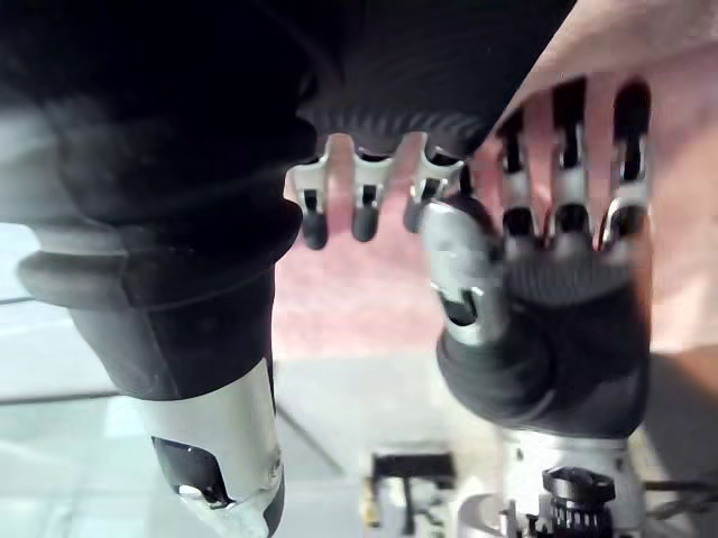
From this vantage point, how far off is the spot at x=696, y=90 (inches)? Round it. 7
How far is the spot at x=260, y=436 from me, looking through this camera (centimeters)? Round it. 8
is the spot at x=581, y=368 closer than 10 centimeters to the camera No.
